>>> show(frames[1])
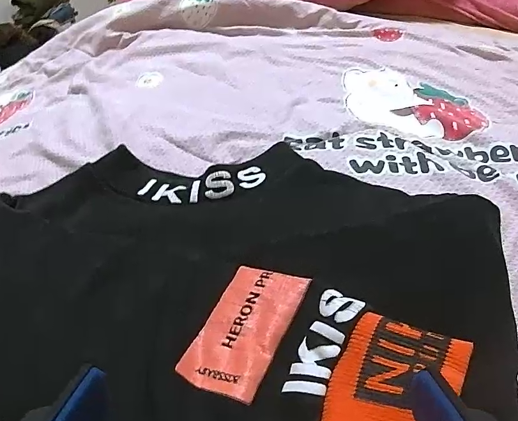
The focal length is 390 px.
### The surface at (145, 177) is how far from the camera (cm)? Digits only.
28.9

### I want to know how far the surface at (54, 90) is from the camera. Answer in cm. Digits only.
49.7

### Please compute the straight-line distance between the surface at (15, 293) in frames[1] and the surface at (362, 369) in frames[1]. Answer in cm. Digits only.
19.8

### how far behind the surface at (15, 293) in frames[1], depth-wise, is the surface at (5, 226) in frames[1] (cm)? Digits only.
4.5

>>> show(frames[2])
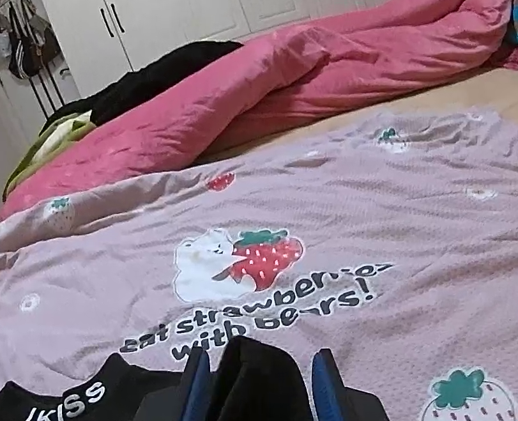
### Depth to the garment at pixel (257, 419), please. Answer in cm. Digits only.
16.2

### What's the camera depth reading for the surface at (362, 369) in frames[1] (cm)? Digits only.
14.4

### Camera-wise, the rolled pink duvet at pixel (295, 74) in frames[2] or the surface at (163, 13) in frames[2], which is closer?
rolled pink duvet at pixel (295, 74) in frames[2]

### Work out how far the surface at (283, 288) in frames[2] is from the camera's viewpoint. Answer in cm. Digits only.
34.4

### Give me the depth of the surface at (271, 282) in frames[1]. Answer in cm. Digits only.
19.4

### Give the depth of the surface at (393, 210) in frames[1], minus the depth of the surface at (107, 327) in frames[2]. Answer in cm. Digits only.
-14.9

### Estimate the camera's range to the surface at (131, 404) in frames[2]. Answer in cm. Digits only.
26.2

